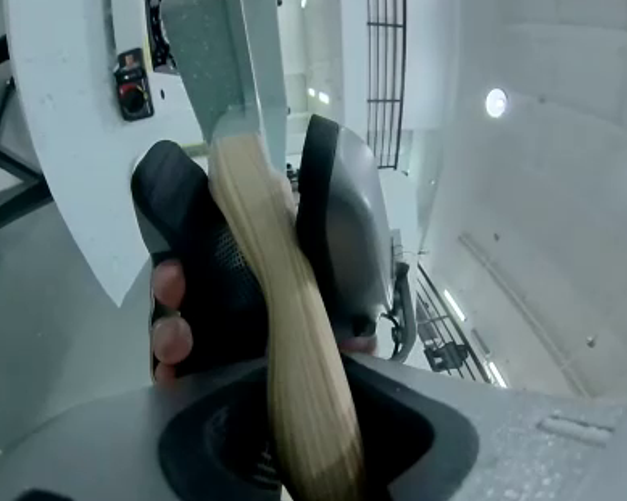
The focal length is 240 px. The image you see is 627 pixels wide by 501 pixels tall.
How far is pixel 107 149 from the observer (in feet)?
1.162

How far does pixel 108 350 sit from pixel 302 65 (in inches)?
236.71

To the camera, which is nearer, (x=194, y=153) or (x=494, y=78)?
(x=194, y=153)

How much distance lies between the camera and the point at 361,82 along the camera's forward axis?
13.181 feet

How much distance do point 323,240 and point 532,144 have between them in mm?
5383

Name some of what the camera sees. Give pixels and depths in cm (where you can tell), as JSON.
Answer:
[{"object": "handle", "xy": [292, 348], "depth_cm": 7.9}, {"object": "pan", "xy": [228, 39]}]

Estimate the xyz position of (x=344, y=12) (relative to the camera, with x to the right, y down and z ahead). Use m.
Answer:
(0.537, -4.109, 3.083)

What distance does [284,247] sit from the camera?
0.291 feet

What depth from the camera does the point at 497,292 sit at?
191.20 inches

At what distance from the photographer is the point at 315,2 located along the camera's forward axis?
349.8cm

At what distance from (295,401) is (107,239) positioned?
46.5 centimetres

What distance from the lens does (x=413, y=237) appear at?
3.337 metres

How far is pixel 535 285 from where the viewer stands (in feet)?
12.763

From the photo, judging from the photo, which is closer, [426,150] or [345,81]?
[345,81]

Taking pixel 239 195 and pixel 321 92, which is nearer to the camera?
pixel 239 195

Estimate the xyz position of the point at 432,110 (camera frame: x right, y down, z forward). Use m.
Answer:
(2.692, -3.106, 4.620)

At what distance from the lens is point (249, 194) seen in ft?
0.306

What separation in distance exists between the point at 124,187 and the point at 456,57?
6.227m
